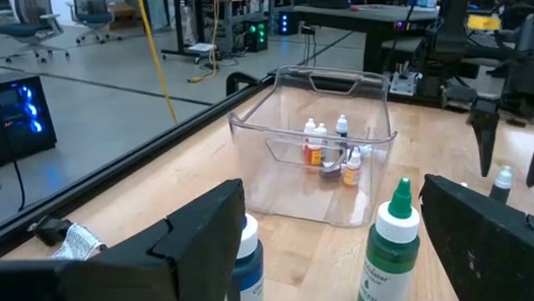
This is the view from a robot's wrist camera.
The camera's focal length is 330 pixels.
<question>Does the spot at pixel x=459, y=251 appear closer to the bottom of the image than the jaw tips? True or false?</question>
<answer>True.</answer>
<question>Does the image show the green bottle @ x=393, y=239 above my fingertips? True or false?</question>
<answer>False.</answer>
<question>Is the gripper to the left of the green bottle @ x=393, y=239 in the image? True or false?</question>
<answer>true</answer>
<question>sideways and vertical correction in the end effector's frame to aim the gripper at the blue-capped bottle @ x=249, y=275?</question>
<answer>Move the gripper 4.3 centimetres to the left and 10.3 centimetres down.</answer>
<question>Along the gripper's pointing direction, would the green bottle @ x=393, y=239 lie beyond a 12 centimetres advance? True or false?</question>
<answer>false</answer>
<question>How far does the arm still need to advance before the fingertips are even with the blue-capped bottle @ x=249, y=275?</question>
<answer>I'd say 6.6 centimetres.</answer>
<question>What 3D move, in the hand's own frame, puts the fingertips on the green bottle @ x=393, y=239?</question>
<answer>The TCP reaches the green bottle @ x=393, y=239 after a tool-frame translation of 4.9 centimetres to the right, 8.3 centimetres down and 7.7 centimetres forward.</answer>
